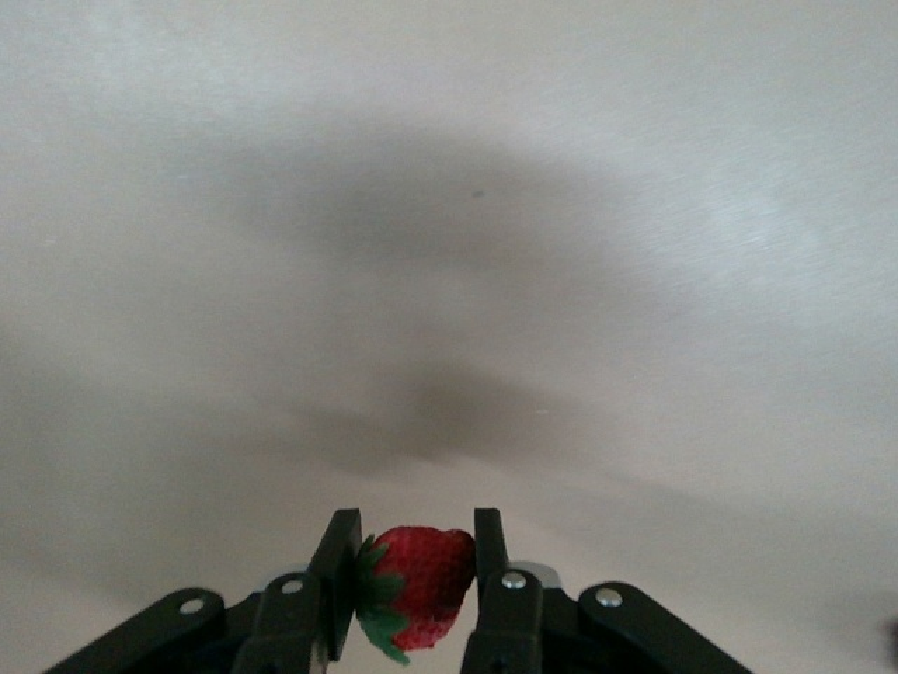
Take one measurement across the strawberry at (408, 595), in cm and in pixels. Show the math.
Real size ≈ 2.7 cm
Opposite edges: (358, 595), (463, 595)
Size in the image = 463 - 358 = 105 px
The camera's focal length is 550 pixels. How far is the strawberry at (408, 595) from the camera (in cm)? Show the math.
Depth = focal length · real size / size in the image = 550 · 2.7 / 105 = 14.1 cm
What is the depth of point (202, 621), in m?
0.104
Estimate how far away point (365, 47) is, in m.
0.193
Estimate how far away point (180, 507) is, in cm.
25.5
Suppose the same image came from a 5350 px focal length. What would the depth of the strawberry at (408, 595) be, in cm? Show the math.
Depth = focal length · real size / size in the image = 5350 · 2.7 / 105 = 137.6 cm
